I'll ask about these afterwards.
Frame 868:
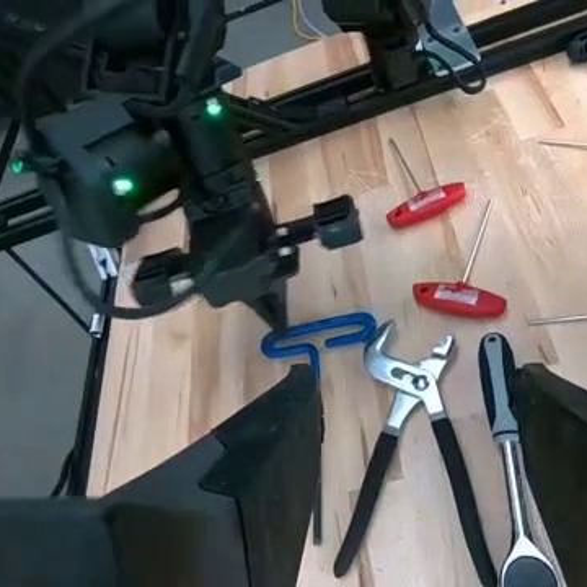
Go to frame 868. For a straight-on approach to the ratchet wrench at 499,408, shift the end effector 78 mm to the right and 146 mm down.
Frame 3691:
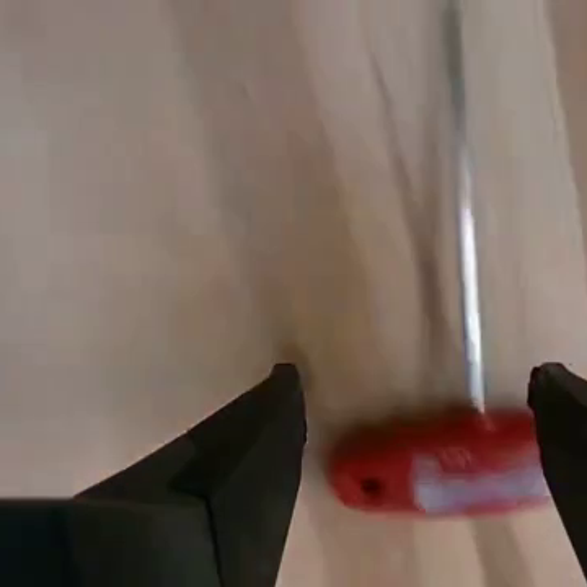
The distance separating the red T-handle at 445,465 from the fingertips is 32 mm.
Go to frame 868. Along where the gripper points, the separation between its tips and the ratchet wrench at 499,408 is 218 mm.
